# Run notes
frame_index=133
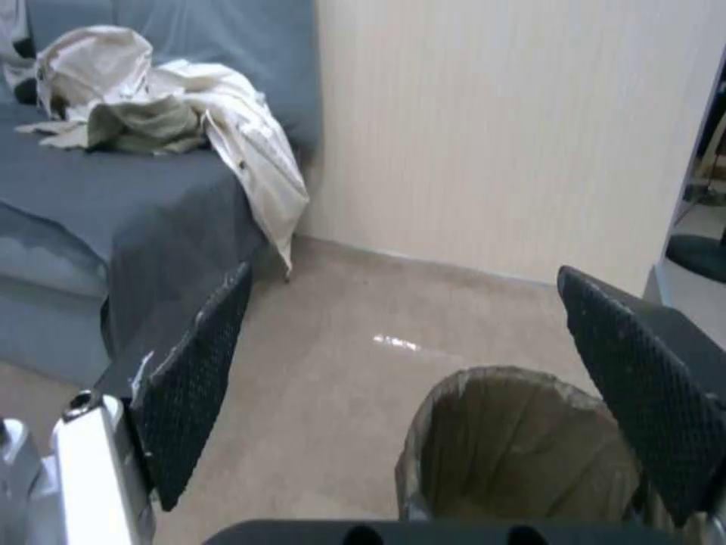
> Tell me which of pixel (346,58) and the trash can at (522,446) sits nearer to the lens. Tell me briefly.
The trash can at (522,446) sits closer.
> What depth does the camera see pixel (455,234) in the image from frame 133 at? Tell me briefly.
About 1214 millimeters.
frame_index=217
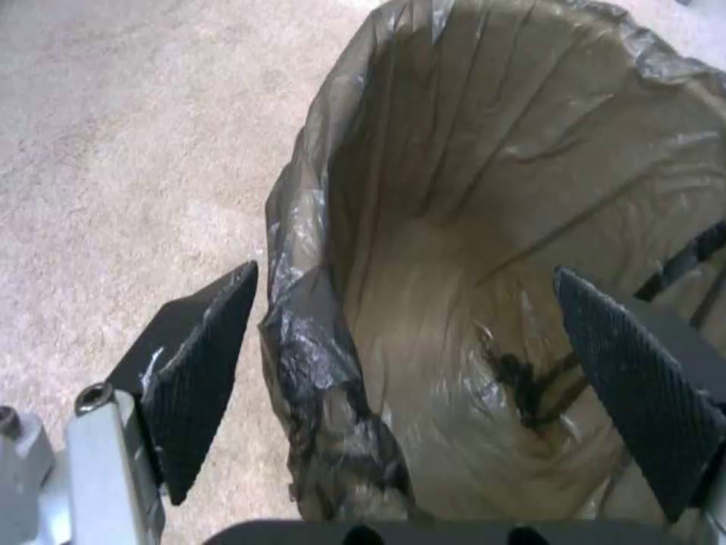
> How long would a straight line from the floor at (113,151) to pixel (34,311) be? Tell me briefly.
Straight line: 146 millimeters.
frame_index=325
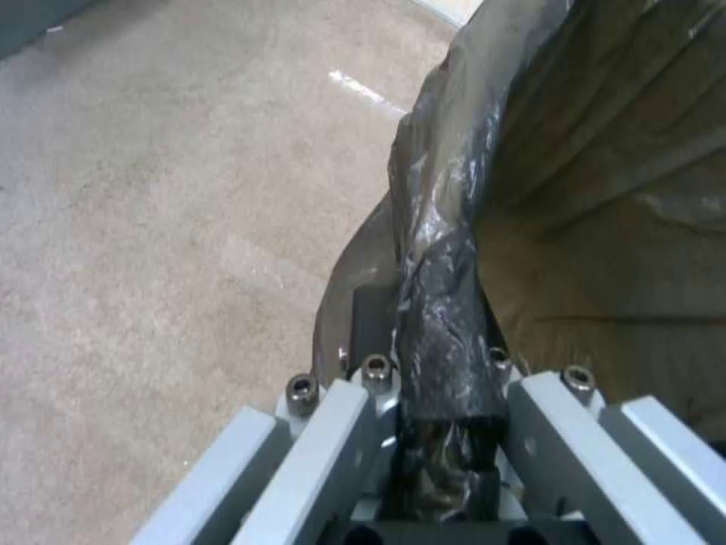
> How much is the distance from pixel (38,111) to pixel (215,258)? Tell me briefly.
That's roughly 277 millimeters.
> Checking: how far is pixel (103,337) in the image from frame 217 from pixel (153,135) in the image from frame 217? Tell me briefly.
182 millimeters or so.
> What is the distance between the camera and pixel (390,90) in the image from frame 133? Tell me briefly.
1122 millimeters.
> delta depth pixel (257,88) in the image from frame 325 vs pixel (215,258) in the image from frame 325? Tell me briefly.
I'd say 175 millimeters.
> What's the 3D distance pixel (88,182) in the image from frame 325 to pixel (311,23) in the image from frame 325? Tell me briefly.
Close to 520 millimeters.
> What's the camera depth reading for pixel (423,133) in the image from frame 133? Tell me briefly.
I'd estimate 1141 millimeters.
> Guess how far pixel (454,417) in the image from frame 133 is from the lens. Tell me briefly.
Around 386 millimeters.
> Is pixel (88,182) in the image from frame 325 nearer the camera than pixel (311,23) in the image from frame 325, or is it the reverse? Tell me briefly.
Pixel (88,182) in the image from frame 325, I think.
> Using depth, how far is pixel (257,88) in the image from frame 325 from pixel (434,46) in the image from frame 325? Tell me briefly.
Just about 504 millimeters.
